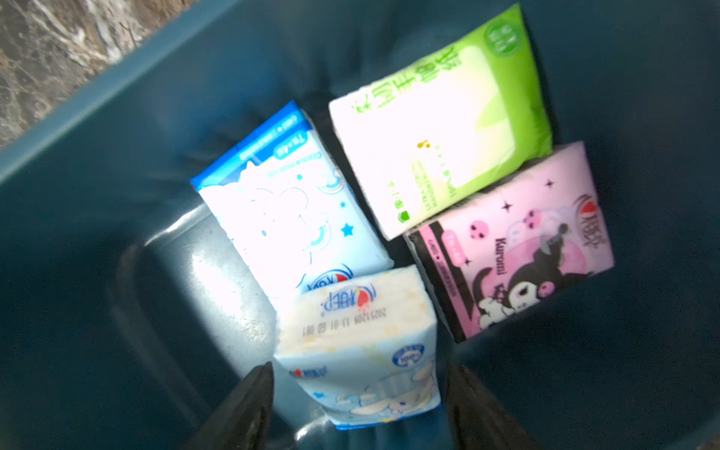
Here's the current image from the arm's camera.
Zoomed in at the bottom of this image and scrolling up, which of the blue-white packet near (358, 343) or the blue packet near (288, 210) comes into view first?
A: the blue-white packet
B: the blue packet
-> A
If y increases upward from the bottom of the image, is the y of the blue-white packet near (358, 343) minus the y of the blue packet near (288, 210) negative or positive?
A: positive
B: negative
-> B
